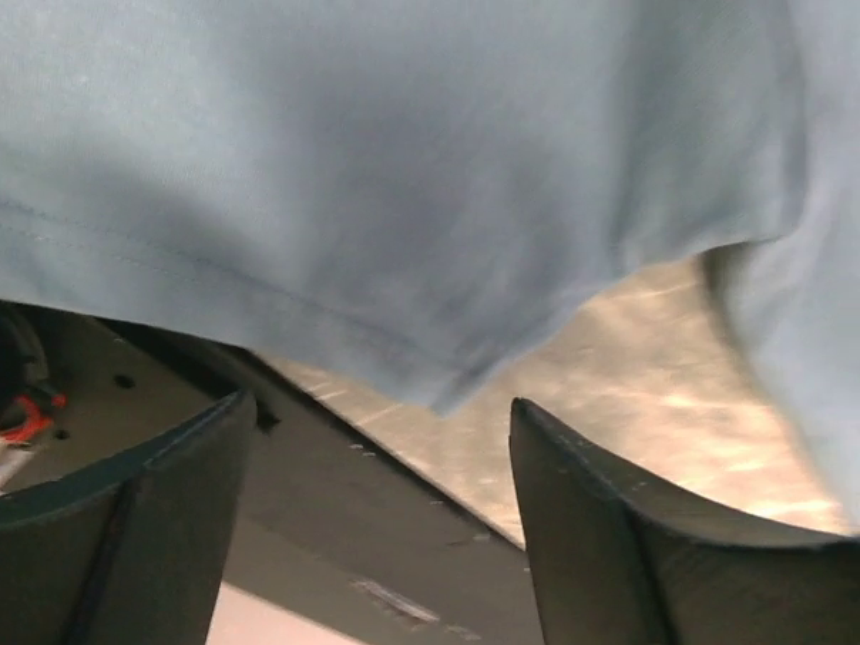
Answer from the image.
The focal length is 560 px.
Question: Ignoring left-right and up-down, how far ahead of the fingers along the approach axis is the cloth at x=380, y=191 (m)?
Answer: 0.04

